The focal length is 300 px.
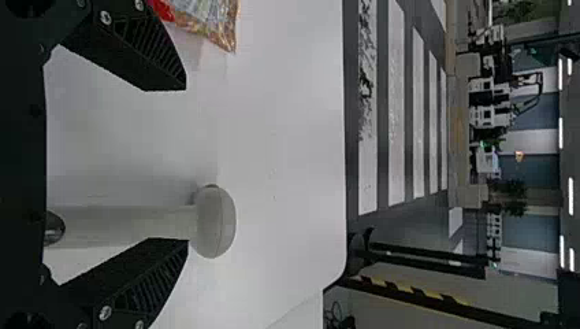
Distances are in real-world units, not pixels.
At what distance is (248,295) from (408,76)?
12.256 feet

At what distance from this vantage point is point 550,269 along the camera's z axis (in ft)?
36.593

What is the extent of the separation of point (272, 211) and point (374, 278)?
2085 millimetres

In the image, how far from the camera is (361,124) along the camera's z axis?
8.228ft

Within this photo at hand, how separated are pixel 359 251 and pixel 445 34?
5.181 meters

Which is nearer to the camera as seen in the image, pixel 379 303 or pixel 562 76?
pixel 379 303

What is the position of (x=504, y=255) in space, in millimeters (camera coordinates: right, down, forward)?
(8518, 3759, 11976)

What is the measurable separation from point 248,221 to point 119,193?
165mm

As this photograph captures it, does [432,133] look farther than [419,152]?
Yes

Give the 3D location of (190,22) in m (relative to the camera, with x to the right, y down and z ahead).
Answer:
(-0.105, -0.143, 0.300)

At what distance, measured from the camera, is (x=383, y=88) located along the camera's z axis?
2.936 m

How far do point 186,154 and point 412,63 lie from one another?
13.120ft

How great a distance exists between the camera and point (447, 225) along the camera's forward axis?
224.27 inches

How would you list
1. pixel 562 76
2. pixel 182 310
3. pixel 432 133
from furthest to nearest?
pixel 562 76
pixel 432 133
pixel 182 310

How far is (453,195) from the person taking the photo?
18.889 feet

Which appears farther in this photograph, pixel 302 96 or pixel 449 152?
pixel 449 152

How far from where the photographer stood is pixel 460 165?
6082 mm

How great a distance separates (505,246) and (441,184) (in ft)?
31.143

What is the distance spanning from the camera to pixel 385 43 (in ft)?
9.726

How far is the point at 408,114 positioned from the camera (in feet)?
11.796

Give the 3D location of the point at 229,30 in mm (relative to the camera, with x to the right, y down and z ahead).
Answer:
(-75, -152, 339)

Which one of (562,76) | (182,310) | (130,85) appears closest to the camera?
(130,85)

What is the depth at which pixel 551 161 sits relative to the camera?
1107.2 centimetres
